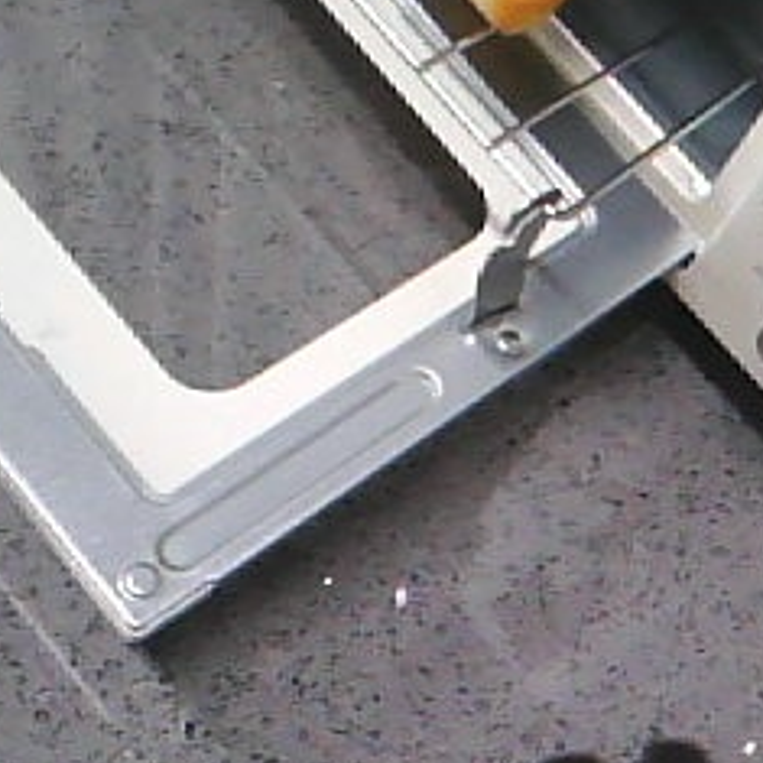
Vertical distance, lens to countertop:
34.2 centimetres.
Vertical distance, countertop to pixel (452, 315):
3.2 centimetres.
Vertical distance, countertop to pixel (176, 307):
0.0 centimetres.
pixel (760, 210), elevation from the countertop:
6.6 centimetres.
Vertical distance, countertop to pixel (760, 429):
0.0 centimetres.
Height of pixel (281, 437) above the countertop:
3.2 centimetres.
